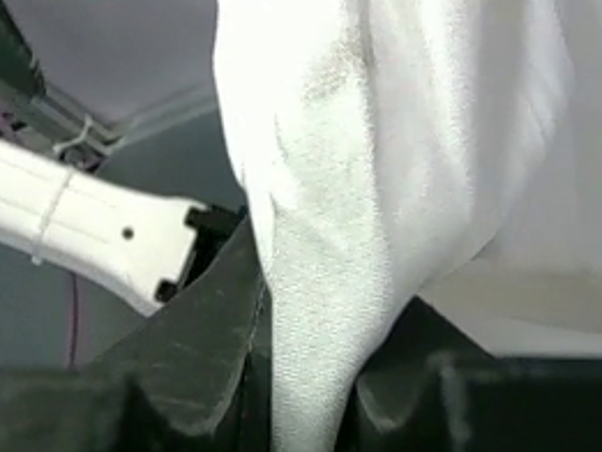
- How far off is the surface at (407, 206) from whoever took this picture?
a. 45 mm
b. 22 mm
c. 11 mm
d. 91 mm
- d.
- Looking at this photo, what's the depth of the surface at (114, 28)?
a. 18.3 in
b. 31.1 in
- b.
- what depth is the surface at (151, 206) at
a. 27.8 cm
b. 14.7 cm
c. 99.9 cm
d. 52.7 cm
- d.
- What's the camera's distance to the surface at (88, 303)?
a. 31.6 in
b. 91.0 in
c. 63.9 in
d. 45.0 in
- a.
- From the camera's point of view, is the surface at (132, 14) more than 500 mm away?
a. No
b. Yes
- b.
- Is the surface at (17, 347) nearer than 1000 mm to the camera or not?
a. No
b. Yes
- b.
